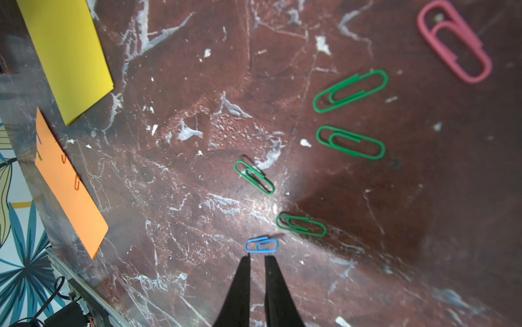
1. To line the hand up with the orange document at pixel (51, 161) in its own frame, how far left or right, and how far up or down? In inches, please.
left 14 / down 2
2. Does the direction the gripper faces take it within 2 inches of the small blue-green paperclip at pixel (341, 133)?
No
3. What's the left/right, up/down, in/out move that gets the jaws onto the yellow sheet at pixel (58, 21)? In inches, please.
left 8 / up 5 / forward 6
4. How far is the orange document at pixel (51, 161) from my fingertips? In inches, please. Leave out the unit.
16
